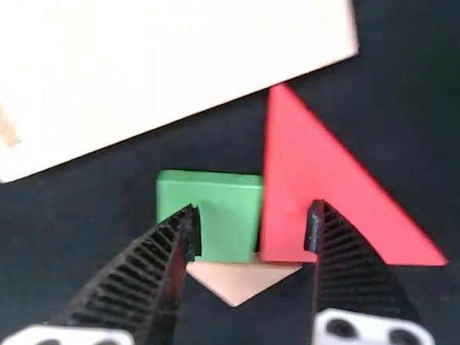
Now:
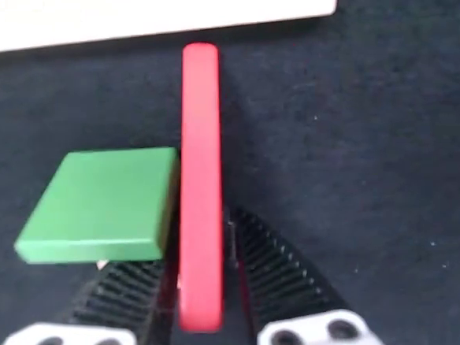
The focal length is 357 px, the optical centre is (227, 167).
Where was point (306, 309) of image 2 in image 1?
on the gripper
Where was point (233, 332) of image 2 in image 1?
hidden
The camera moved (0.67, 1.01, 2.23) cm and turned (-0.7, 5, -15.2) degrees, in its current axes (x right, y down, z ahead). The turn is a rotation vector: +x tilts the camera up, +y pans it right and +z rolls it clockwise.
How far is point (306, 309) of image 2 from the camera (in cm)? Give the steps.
Match in image 1: it moves with the camera, so can't triangulate
Estimated depth: about 8.3 cm
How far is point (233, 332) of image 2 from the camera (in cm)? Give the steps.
Match in image 1: hidden, so can't triangulate
Estimated depth: about 14.9 cm
